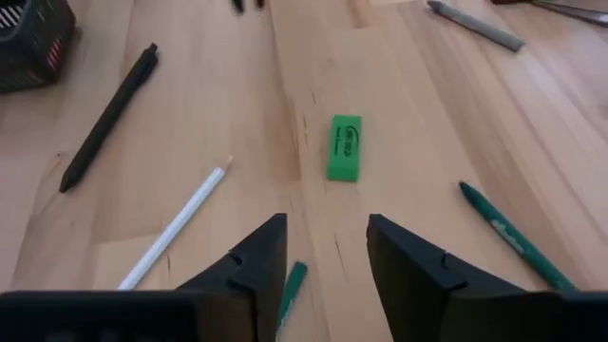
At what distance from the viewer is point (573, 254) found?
0.169 m

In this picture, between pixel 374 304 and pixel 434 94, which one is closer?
pixel 374 304

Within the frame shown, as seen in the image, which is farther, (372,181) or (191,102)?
(191,102)

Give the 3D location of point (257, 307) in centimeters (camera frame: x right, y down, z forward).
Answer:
(-0.9, 2.7, 6.1)

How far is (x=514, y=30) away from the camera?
25.5cm

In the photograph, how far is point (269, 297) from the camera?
72 millimetres

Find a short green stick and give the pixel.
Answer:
[292, 285]

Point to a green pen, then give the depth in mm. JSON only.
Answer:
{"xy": [513, 237], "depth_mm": 171}

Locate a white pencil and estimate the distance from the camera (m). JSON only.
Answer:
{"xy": [176, 229], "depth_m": 0.190}

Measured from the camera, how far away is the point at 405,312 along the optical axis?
0.252 feet

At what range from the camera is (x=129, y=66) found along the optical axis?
0.889 ft

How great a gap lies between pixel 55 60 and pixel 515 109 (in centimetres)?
36.6

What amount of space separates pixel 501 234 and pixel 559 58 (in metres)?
0.162

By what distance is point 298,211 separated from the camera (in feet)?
0.635

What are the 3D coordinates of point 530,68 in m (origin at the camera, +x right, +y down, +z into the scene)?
(0.176, -0.079, 0.234)

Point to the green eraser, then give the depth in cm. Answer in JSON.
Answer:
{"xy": [345, 148], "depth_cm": 20.5}

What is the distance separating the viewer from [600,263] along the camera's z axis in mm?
166

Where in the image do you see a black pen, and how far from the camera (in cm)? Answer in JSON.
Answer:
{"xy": [106, 119], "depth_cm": 23.3}

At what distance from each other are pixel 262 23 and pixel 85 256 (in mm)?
235

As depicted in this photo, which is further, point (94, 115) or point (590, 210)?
point (94, 115)

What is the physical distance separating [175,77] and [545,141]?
281mm

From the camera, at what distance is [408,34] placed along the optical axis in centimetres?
26.2
